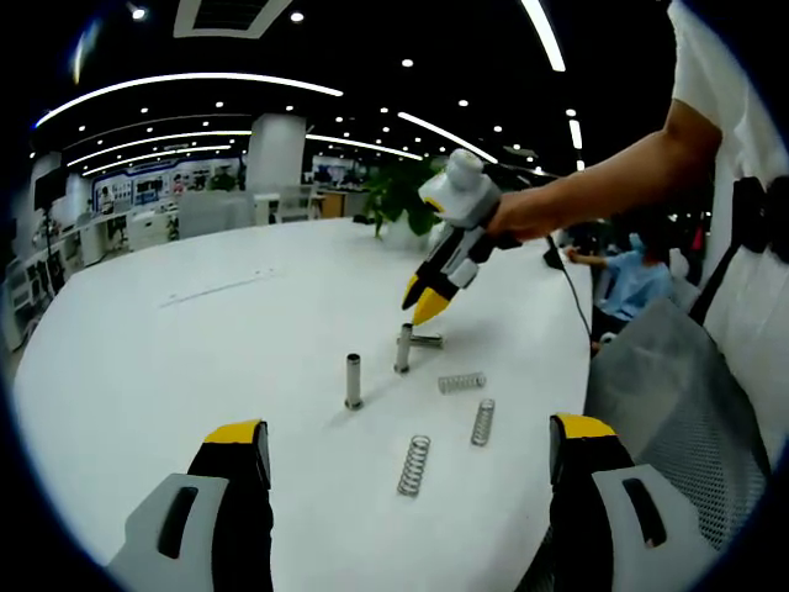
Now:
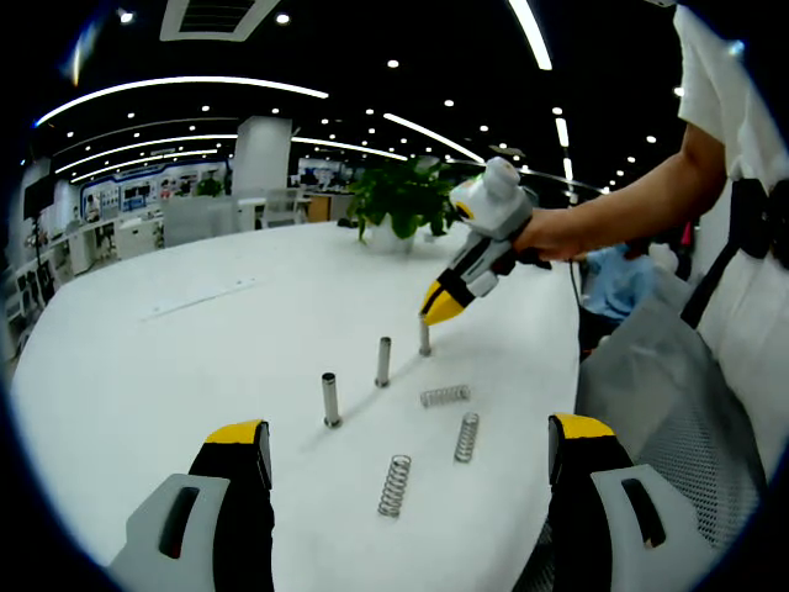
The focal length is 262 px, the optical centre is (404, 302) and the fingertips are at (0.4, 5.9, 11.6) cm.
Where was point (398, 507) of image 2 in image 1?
[417, 486]
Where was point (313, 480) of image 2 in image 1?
[333, 460]
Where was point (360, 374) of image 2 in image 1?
[379, 360]
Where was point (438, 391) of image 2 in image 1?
[455, 378]
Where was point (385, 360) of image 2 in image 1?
[405, 347]
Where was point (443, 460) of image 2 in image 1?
[460, 443]
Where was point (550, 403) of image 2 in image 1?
[562, 393]
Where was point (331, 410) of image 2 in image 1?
[352, 391]
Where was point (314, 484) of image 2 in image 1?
[334, 464]
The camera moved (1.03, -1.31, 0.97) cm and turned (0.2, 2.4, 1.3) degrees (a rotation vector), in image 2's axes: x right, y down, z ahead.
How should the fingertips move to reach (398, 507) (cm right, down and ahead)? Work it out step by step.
Match in image 1: (417, 486)
Lens distortion: too large to triangulate
Estimated depth ≈ 15.0 cm
Right of the camera ≈ -0.5 cm
Down from the camera ≈ 15.2 cm
From the fingertips = (right, down, depth) − fingertips = (-0.5, 15.2, 15.0) − (0.4, 5.9, 11.6) = (-0.9, 9.3, 3.4) cm
Would closing now pinch that exact spot? no
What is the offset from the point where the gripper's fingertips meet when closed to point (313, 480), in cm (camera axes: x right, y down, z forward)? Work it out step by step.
Match in image 1: (333, 460)
Lens distortion: too large to triangulate
Estimated depth ≈ 16.1 cm
Right of the camera ≈ -7.1 cm
Down from the camera ≈ 13.9 cm
From the fingertips = (right, down, depth) − fingertips = (-7.1, 13.9, 16.1) − (0.4, 5.9, 11.6) = (-7.5, 8.0, 4.5) cm
Would closing now pinch that exact spot? no
